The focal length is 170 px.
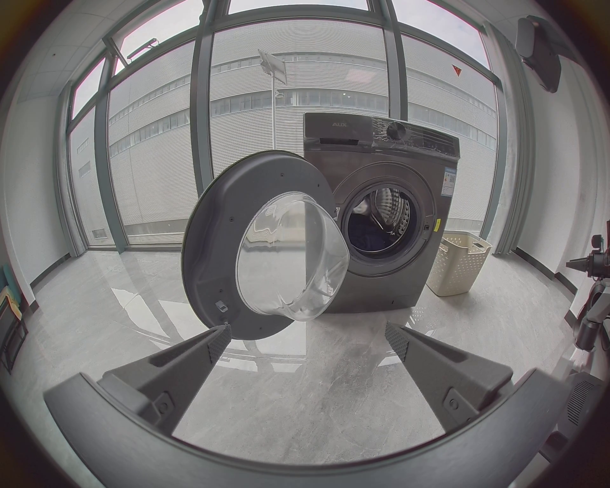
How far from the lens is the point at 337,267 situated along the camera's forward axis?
0.41 m

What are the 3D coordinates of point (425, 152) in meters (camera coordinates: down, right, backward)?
(-0.307, 0.401, -0.440)

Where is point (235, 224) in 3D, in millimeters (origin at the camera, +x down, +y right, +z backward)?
(-30, -110, -245)

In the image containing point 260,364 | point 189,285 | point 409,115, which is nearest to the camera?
point 189,285

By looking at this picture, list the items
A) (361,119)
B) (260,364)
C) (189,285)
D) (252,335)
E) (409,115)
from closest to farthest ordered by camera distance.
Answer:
1. (189,285)
2. (252,335)
3. (361,119)
4. (260,364)
5. (409,115)

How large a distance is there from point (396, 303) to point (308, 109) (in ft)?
4.49

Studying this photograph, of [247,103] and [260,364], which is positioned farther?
[247,103]

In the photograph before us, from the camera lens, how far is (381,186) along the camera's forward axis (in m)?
0.51

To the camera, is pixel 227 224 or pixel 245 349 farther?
pixel 245 349

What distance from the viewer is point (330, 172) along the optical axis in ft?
1.63

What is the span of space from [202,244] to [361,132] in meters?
0.51

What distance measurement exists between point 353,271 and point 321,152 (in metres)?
0.47

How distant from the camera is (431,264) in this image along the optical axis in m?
0.64

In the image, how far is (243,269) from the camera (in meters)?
0.28

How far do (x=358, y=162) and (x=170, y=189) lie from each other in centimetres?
159.3

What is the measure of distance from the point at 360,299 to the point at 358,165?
1.889 ft

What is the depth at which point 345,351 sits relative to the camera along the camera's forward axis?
0.60 meters

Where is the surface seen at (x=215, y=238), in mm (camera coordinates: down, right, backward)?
(-7, -134, -224)

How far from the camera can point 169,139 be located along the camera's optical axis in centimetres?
100.0

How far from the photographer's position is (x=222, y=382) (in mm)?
455

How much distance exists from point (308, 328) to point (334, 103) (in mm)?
1456

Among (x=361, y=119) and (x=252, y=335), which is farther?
(x=361, y=119)

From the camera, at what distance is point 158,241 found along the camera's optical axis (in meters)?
1.42
